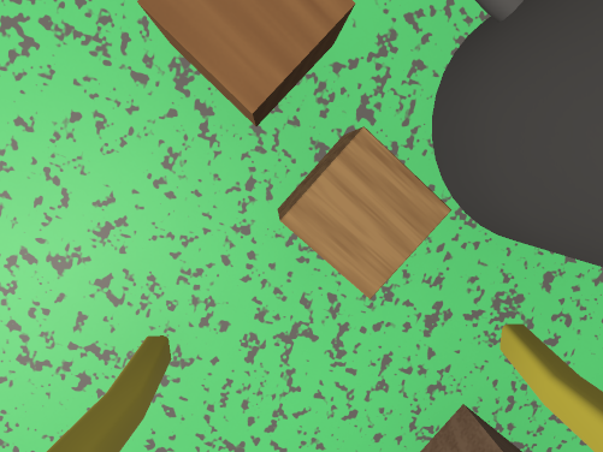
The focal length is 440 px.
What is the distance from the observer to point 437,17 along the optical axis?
0.434 ft

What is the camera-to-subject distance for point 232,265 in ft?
0.452

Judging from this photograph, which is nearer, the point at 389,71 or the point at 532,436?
the point at 389,71

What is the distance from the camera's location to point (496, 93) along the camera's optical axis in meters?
0.098

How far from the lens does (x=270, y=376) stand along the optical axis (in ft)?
0.472

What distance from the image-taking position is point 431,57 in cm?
13.4

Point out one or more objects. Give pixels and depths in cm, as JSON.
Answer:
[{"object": "block", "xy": [250, 40], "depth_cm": 9.7}, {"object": "cube", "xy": [362, 210], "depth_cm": 10.7}]

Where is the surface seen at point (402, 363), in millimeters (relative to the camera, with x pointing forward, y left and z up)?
(147, -34, -46)

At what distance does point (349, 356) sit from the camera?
0.145m

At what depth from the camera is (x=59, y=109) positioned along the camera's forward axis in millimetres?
128

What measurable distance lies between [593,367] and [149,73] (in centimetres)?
17.6

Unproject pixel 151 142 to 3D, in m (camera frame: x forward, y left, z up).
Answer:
(0.131, 0.045, 0.025)

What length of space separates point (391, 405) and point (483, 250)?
2.38 inches

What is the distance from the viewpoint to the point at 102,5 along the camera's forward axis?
0.410ft

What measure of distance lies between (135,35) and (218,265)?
7.2 cm

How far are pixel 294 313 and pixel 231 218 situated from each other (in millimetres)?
37
